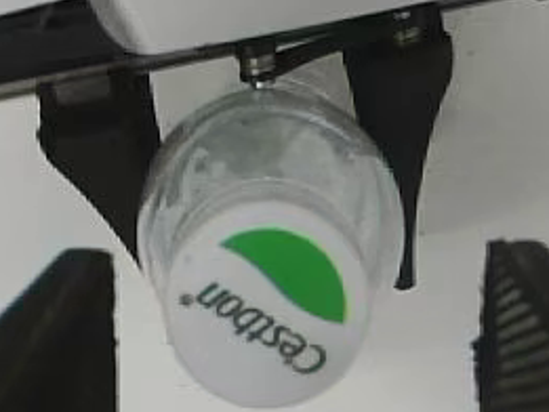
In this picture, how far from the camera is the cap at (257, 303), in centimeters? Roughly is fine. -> 16 centimeters
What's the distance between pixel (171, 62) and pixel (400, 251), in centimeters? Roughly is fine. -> 8 centimeters
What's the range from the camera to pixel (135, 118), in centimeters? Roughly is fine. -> 26 centimeters
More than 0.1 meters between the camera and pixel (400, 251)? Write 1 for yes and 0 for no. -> 1
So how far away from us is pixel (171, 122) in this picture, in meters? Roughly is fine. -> 0.32 meters
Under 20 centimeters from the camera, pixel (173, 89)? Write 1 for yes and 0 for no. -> 0
